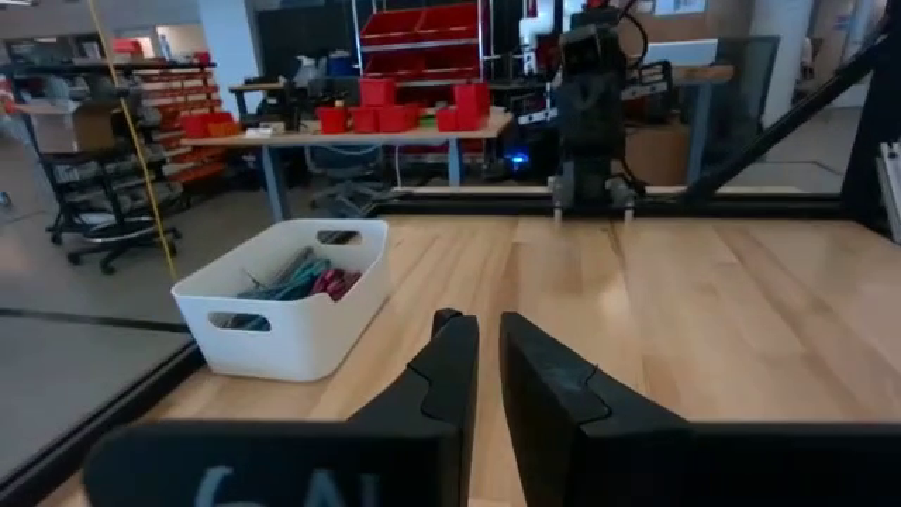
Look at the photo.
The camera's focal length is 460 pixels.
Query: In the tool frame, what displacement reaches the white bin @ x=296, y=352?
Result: Move 5.5in to the left, 5.7in down and 9.0in forward.
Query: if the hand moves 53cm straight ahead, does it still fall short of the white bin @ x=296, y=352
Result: No
